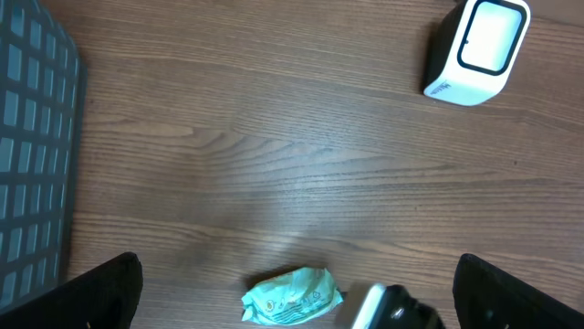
gripper pushed 7 cm where it points... still short of the teal packet? Reply YES or NO.
YES
Up or down, going by the wrist camera, to point the end effector at the teal packet? Use a full sentence.
The gripper, to aim squarely at the teal packet, must move in the image down.
Sideways, where's the teal packet compared to the fingertips? Use a full sentence.
The left/right displacement of the teal packet relative to the tool tip is 0.3 cm left.
